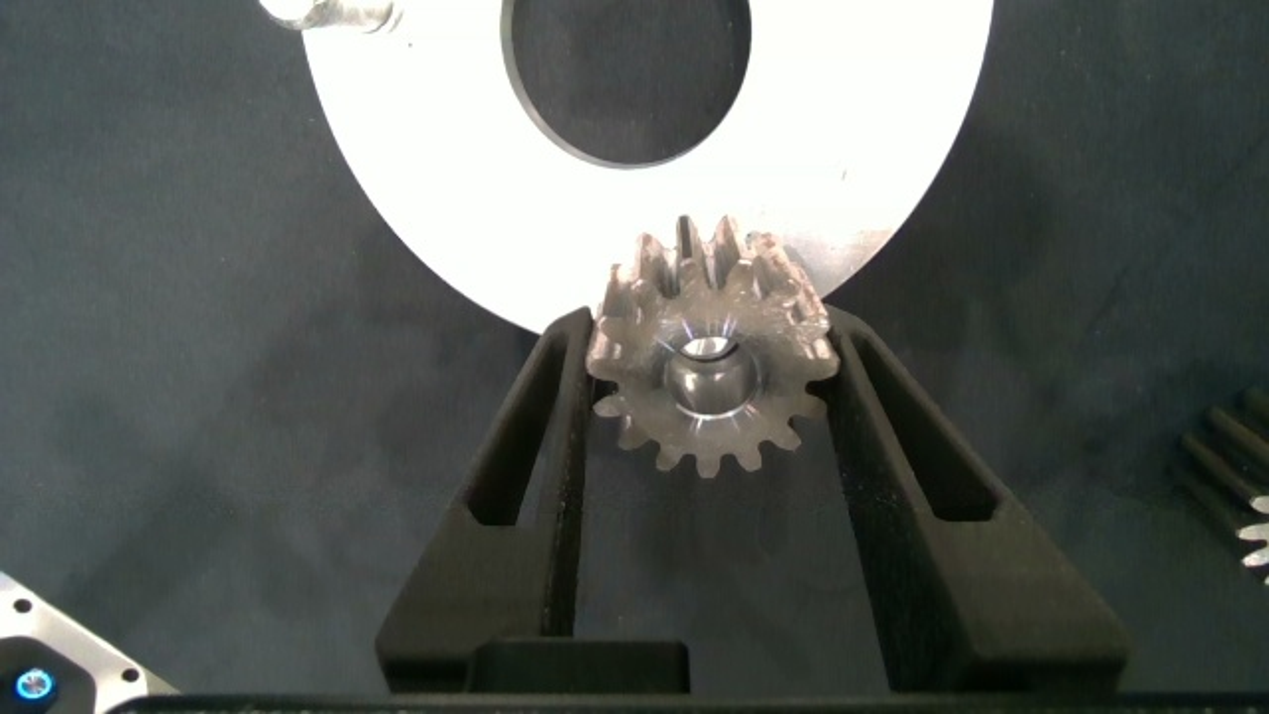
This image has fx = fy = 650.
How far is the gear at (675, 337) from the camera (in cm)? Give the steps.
True size ≈ 3.6 cm
Endpoints: (598, 313), (810, 380)
Apparent size = √((810 − 598)² + (380 − 313)²) = 222 px
Distance = focal length × true size / apparent size = 650 × 3.6 / 222 = 10.5 cm
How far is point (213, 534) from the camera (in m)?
0.218
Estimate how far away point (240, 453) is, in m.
0.200
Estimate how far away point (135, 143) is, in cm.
15.9
